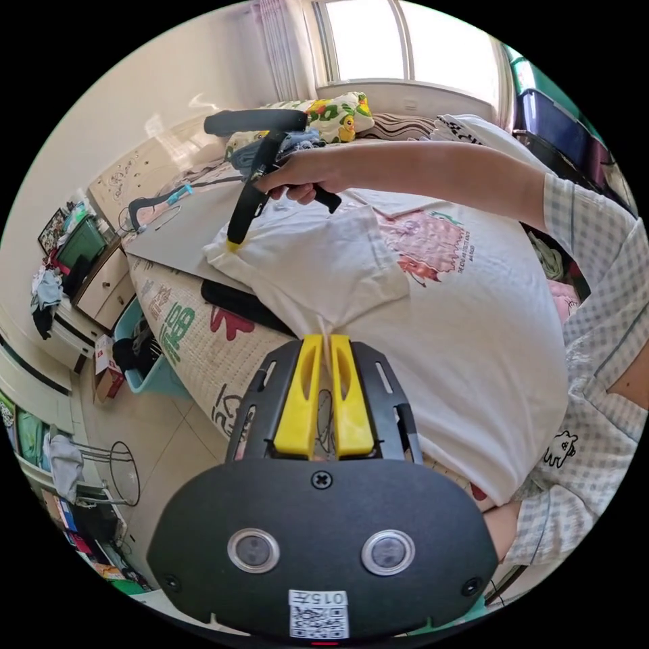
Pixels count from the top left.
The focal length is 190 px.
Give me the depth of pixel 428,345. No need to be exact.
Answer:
approx. 19 centimetres
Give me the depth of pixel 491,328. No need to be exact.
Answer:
approx. 19 centimetres
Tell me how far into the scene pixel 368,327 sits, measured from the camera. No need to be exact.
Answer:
approx. 21 centimetres
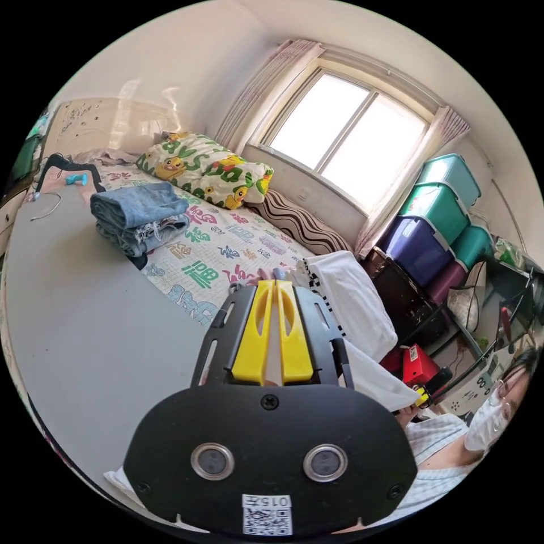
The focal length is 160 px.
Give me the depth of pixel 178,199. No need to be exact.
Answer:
approx. 53 centimetres
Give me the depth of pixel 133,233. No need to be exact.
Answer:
approx. 34 centimetres
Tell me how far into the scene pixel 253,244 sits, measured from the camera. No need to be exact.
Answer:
approx. 90 centimetres
